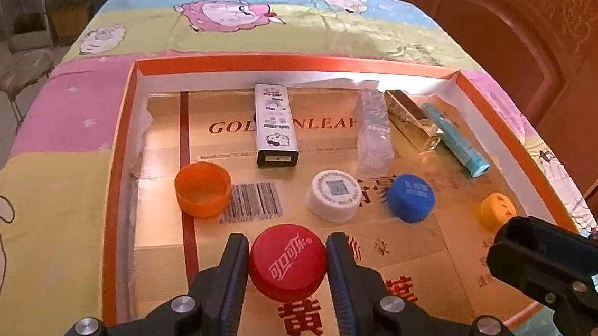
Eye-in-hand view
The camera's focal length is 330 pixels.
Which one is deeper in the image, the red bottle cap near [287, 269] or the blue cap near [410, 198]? The blue cap
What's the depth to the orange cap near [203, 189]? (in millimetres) 163mm
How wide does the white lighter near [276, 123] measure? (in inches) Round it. 1in
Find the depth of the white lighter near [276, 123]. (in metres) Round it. 0.21m
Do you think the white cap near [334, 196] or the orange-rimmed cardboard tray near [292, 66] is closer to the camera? The white cap
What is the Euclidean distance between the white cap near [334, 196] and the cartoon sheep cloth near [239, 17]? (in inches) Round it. 11in
